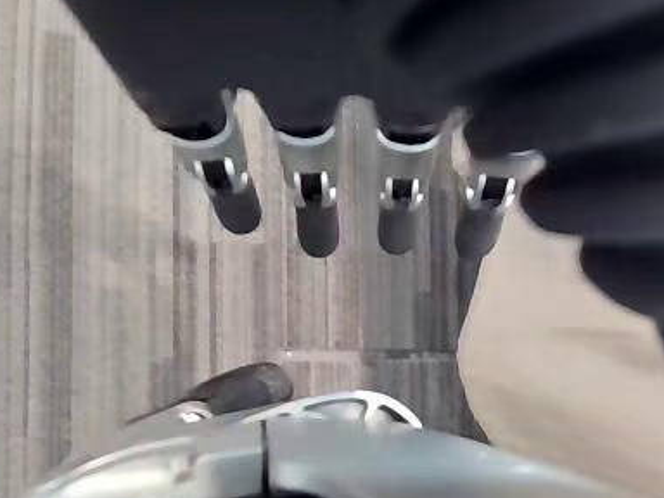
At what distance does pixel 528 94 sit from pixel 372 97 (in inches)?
0.92

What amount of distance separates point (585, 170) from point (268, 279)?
55.2cm

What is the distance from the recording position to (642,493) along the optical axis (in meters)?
0.303

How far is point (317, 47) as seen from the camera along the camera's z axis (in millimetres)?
72

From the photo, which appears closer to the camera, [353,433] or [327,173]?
[353,433]

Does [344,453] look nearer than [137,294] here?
Yes

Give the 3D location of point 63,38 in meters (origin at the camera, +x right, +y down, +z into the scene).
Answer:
(-0.272, -0.210, 0.597)

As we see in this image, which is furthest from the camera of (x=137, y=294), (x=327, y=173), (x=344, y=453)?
(x=137, y=294)

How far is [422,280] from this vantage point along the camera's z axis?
64.4 cm

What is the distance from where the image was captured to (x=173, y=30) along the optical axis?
7.7cm

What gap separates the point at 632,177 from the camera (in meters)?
0.059

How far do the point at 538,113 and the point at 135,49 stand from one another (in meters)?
0.057

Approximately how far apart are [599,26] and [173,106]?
0.070 m

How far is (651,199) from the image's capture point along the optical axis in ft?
0.190

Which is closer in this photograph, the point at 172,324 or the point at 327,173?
the point at 327,173

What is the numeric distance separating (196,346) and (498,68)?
0.557 m

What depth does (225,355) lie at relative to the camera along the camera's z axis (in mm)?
582

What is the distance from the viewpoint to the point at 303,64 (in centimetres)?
7.7

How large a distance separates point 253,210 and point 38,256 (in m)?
0.476

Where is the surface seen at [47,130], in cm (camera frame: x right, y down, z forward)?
(-28.5, -11.6, 58.0)

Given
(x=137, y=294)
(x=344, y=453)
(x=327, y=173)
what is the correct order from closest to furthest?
1. (x=344, y=453)
2. (x=327, y=173)
3. (x=137, y=294)

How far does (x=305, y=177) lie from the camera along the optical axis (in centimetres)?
14.8

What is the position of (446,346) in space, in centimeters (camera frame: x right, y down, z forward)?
(14.5, 12.3, 63.7)
